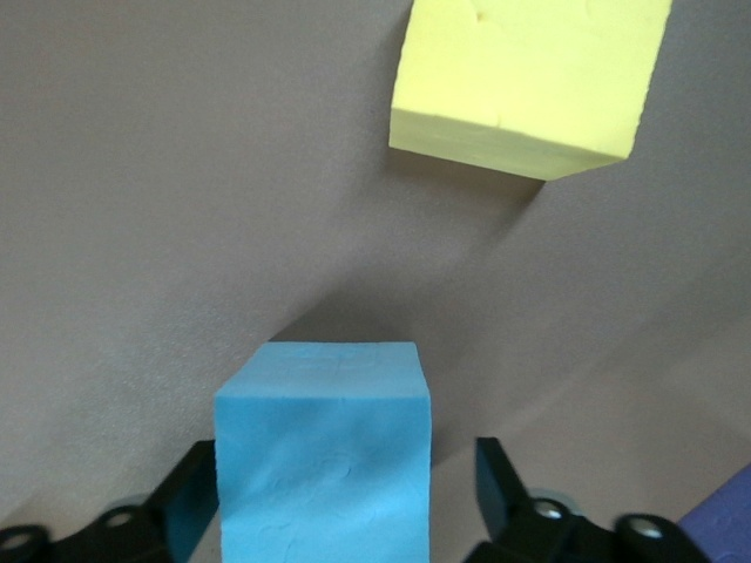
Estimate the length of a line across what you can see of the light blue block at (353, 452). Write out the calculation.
Actual span ≈ 5.5 cm
Edge pixels: (216, 452), (428, 452)
Span in the image = 428 − 216 = 212 px
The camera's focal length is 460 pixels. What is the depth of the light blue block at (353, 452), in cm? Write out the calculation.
Distance = focal length × actual span ÷ span in the image = 460 × 5.5 ÷ 212 = 11.9 cm
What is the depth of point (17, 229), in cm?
17.9
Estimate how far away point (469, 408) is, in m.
0.185
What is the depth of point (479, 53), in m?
0.110
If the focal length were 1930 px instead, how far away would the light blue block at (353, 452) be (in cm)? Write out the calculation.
Distance = focal length × actual span ÷ span in the image = 1930 × 5.5 ÷ 212 = 50.1 cm
